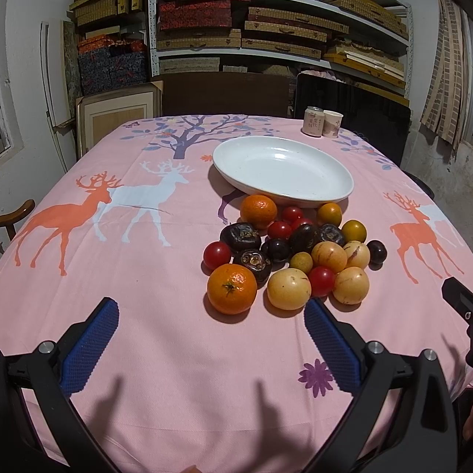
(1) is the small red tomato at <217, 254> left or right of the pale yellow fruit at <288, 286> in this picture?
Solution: left
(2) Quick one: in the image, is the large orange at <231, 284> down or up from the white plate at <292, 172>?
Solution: down
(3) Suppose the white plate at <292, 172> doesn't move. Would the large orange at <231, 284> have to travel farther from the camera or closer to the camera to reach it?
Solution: farther
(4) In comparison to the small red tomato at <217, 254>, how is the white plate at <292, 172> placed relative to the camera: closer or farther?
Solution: farther
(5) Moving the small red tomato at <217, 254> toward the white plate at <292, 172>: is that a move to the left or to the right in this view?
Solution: right
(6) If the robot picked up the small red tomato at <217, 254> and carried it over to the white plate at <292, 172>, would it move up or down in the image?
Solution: up
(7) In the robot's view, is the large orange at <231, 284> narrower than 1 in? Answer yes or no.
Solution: No.
